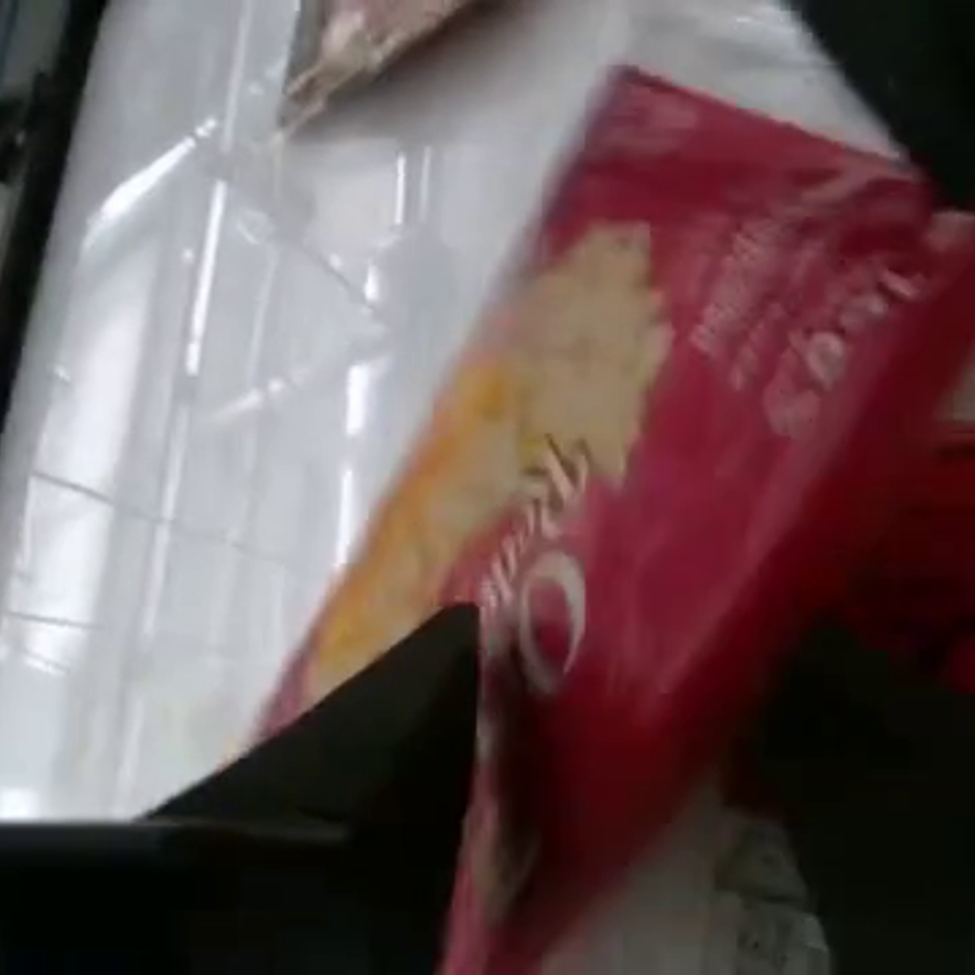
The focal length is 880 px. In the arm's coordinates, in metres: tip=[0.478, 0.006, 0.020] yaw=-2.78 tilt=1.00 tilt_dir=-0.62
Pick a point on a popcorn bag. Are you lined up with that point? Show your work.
Popcorn bag: pixel (705, 461)
Going straight down, the gripper lands at: (629, 648)
Error right in the image ~ 0.024 m
Error up in the image ~ 0.010 m
Image right, in the arm's axes = (cos(yaw), sin(yaw)) = (cos(-2.78), sin(-2.78)) = (-0.935, -0.354)
Image up, in the arm's axes = (-sin(yaw), cos(yaw)) = (0.354, -0.935)
Move = error right * image right + error up * image up = 0.024 * (-0.935, -0.354) + 0.010 * (0.354, -0.935) = (-0.019, -0.018) m
Goal = tip + move = (0.478, 0.006) + (-0.019, -0.018) = (0.459, -0.012) m
Length of the move = sqrt((-0.019)**2 + (-0.018)**2) = 0.026 m
Lined up (within 0.02 m)? 0.026 >= 0.02, so no
